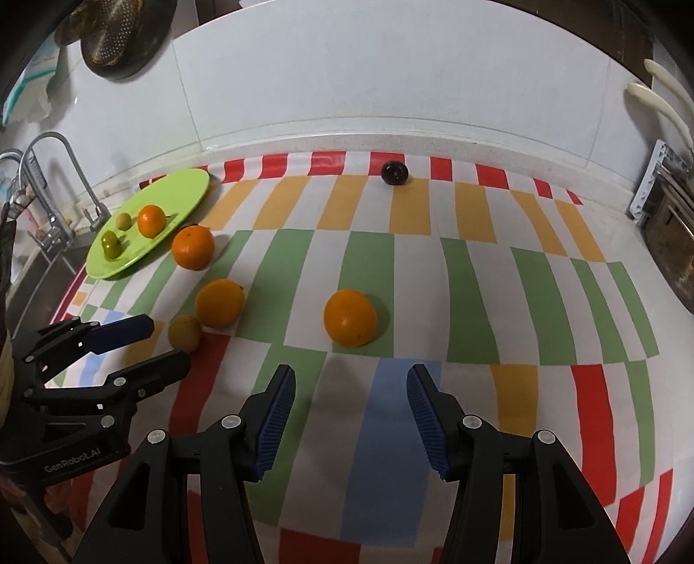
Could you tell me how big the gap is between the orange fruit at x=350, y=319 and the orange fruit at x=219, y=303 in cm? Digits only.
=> 6
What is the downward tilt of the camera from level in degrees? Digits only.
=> 49
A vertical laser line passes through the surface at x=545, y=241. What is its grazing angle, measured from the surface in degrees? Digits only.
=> 90
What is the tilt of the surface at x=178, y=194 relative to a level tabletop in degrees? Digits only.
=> 14
